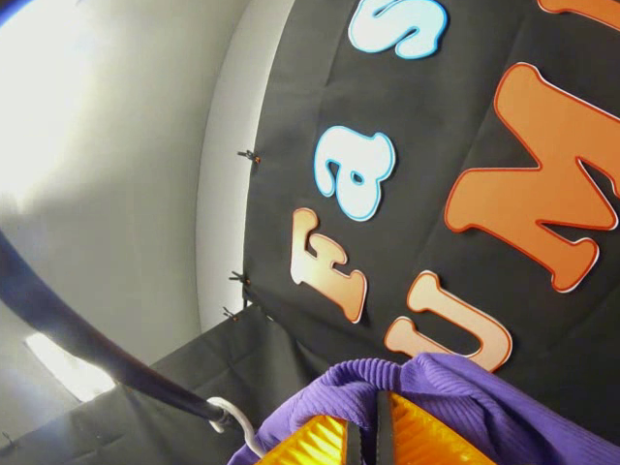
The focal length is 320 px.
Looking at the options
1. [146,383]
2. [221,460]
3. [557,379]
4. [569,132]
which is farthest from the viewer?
[221,460]

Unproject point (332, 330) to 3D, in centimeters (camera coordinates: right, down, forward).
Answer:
(6.5, 34.6, 92.1)

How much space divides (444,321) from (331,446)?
679 millimetres

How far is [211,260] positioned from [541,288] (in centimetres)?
124.3

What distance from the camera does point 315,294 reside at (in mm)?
913

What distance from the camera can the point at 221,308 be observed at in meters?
1.369

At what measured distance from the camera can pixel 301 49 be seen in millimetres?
752

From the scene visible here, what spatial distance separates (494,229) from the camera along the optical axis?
1.689 ft

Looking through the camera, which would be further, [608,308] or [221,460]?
[221,460]

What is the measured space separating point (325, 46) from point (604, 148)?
2.286ft

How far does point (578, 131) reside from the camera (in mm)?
347

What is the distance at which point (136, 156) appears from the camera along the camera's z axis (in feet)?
3.436

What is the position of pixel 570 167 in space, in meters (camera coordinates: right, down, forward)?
(0.429, -0.142, 0.380)

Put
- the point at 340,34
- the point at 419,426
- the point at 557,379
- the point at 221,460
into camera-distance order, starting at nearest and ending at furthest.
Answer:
the point at 419,426 → the point at 557,379 → the point at 340,34 → the point at 221,460

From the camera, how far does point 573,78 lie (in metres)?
0.311

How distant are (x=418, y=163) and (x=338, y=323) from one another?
1.882 ft

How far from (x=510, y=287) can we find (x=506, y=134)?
343 millimetres

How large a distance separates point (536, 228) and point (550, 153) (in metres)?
0.160

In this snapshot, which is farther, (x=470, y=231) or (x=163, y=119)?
(x=163, y=119)

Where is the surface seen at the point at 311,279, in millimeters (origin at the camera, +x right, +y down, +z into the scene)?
(3, 154, 896)

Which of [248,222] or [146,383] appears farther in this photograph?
[248,222]

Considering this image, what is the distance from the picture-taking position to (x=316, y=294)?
909 millimetres

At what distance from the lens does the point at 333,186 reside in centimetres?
77.5
